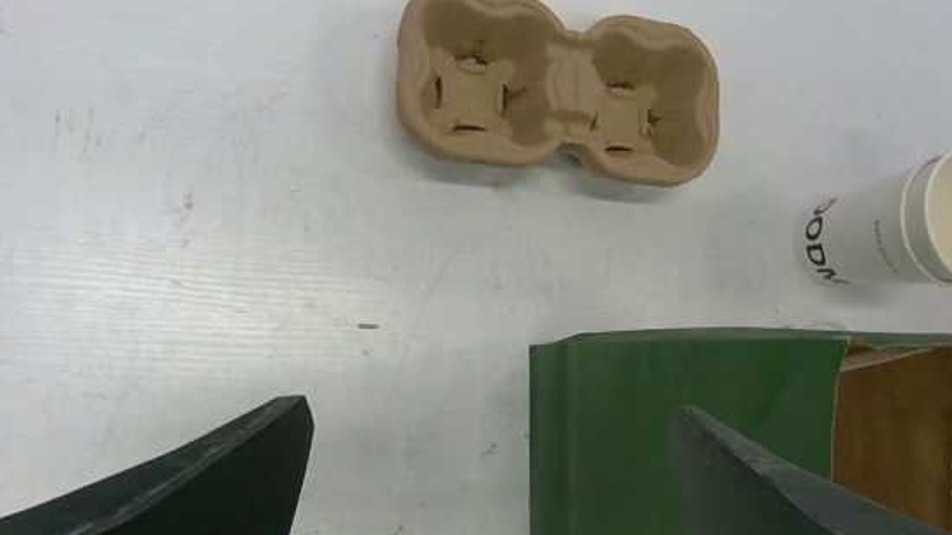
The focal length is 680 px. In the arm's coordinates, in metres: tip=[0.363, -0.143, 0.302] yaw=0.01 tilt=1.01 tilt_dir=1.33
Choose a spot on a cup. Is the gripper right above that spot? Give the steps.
Cup: at (940, 222)
Where the gripper would land: (336, 397)
Offset right in the picture ≈ 0.368 m
Offset up in the picture ≈ 0.117 m
Picture right, in the arm's axes = (cos(yaw), sin(yaw)) = (cos(0.01), sin(0.01)) = (1.000, 0.010)
Picture up, in the arm's axes = (-sin(yaw), cos(yaw)) = (-0.010, 1.000)
Move = offset right × picture right + offset up × picture up = 0.368 × (1.000, 0.010) + 0.117 × (-0.010, 1.000) = (0.367, 0.121) m
Goal = tip + move = (0.363, -0.143) + (0.367, 0.121) = (0.730, -0.022) m
Length of the move = √(0.367² + 0.121²) = 0.386 m
Lined up (within 0.02 m)? 0.386 ≥ 0.02, so no
